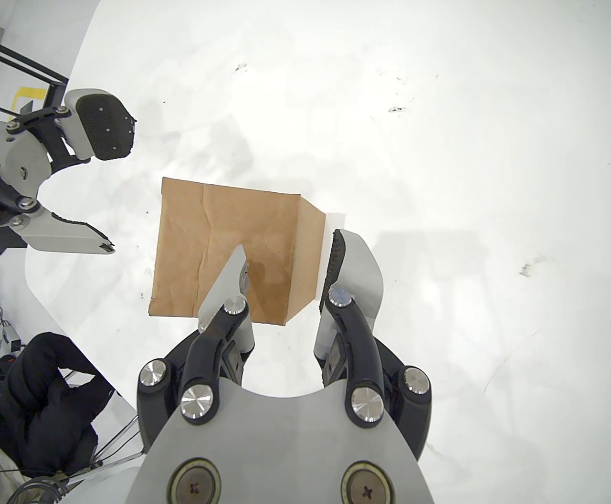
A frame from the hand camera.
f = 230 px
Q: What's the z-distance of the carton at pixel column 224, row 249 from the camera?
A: 5.5 in.
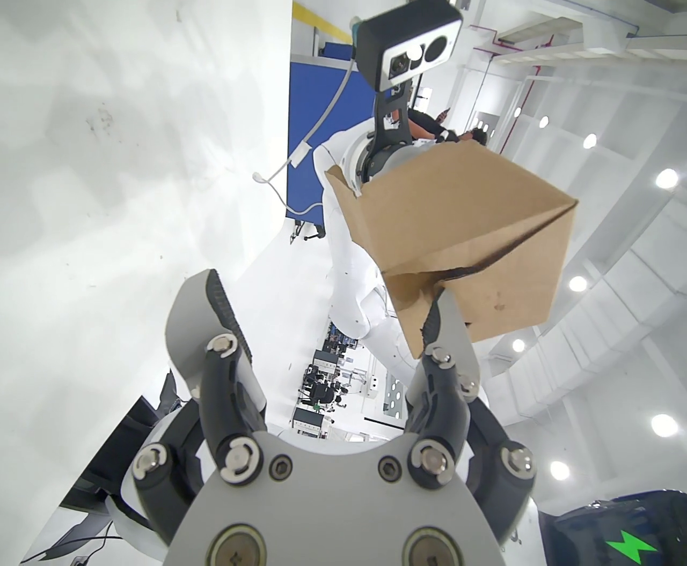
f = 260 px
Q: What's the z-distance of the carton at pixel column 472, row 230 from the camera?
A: 4.2 in.
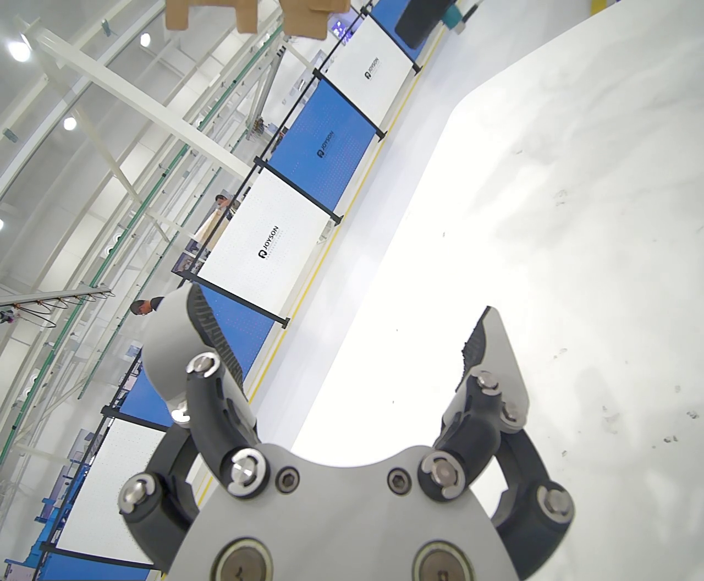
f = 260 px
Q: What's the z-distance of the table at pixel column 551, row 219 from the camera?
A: 11.4 in.
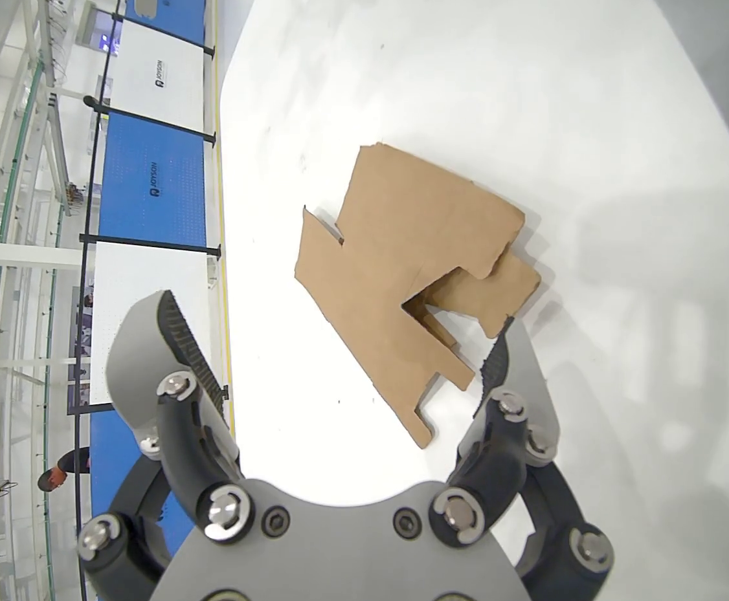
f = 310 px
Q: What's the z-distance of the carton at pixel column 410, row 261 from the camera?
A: 7.9 in.
